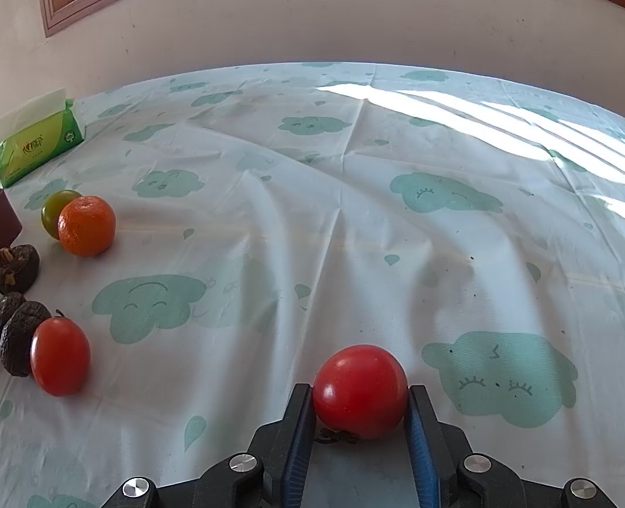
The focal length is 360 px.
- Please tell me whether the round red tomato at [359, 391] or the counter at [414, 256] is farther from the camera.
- Looks like the counter.
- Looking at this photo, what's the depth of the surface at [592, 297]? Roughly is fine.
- Roughly 15 cm.
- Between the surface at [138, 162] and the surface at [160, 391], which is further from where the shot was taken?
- The surface at [138, 162] is farther.
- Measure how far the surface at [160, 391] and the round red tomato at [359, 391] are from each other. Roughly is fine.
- ~9 cm
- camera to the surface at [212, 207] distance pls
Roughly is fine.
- The camera is 22 cm from the surface at [212, 207].
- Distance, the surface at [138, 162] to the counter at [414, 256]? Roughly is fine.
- Just about 26 cm.
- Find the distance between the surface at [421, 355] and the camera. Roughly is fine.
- Somewhere near 13 cm.
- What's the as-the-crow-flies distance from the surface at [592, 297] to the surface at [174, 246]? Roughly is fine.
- About 23 cm apart.
